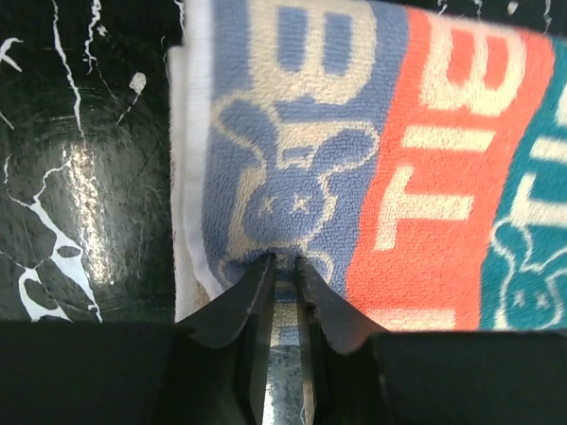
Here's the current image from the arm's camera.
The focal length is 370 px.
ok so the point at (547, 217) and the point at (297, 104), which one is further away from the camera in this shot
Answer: The point at (547, 217)
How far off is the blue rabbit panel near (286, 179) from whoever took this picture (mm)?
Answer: 137 mm
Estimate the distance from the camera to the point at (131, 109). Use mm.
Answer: 129 mm
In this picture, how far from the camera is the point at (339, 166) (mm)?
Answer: 139 mm
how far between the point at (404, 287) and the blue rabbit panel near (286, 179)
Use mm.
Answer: 69 mm
